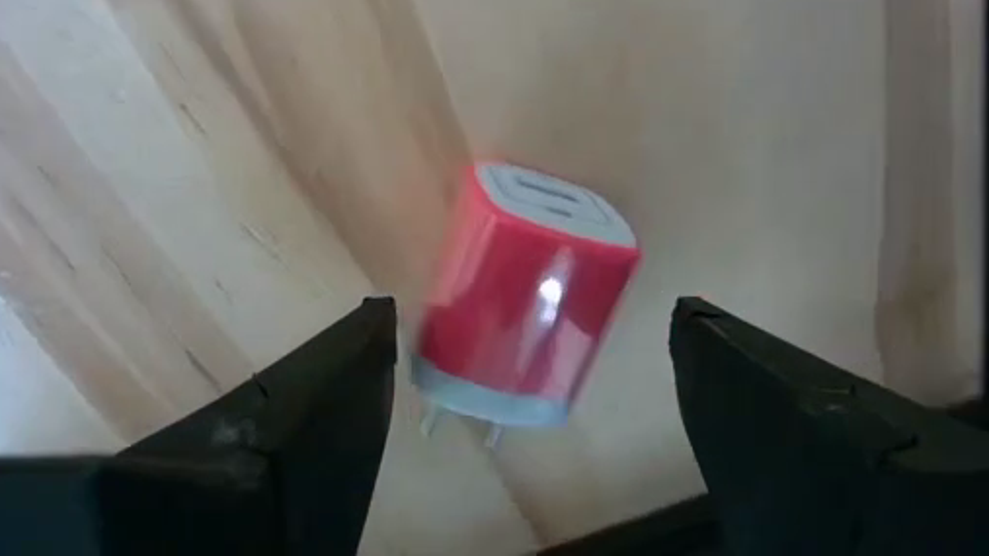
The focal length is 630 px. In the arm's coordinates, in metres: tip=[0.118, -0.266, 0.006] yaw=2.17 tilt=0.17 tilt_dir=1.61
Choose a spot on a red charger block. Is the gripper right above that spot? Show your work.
Red charger block: at (529, 318)
Spot straight below the gripper: (538, 321)
Error right in the image ≈ -0.004 m
Error up in the image ≈ 0.007 m
Image right, in the arm's axes = (cos(yaw), sin(yaw)) = (cos(2.17), sin(2.17)) = (-0.564, 0.826)
Image up, in the arm's axes = (-sin(yaw), cos(yaw)) = (-0.826, -0.564)
Move = error right · image right + error up · image up = -0.004 · (-0.564, 0.826) + 0.007 · (-0.826, -0.564) = (-0.004, -0.007) m
New position = tip + move = (0.118, -0.266) + (-0.004, -0.007) = (0.114, -0.273) m
Distance to move = √((-0.004)² + (-0.007)²) = 0.008 m
Lined up (within 0.02 m)? 0.008 < 0.02, so yes
